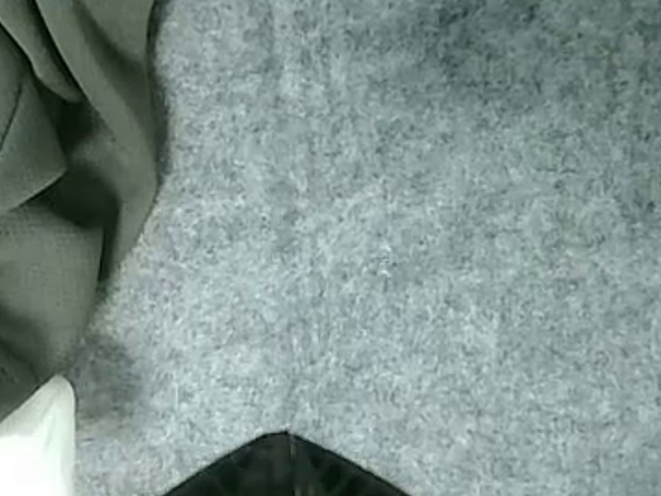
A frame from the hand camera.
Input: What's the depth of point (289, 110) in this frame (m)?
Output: 0.204
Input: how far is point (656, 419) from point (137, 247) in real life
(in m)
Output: 0.142
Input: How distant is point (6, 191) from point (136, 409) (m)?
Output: 0.074
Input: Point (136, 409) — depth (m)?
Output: 0.225
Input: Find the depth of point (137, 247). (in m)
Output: 0.214
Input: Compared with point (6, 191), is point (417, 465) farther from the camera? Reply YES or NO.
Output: YES.
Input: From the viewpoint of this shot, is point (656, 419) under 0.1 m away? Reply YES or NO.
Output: NO.
